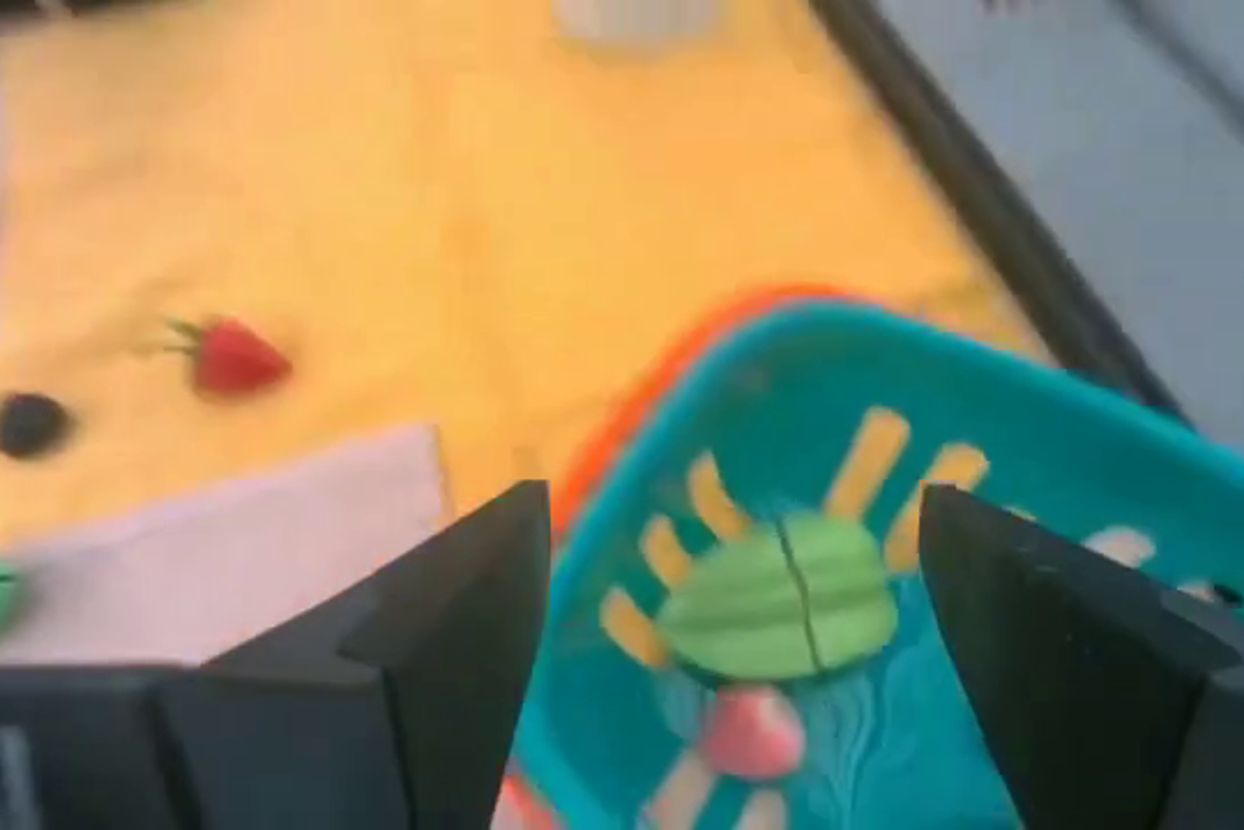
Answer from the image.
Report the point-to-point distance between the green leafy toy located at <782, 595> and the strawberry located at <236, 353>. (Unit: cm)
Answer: 24.0
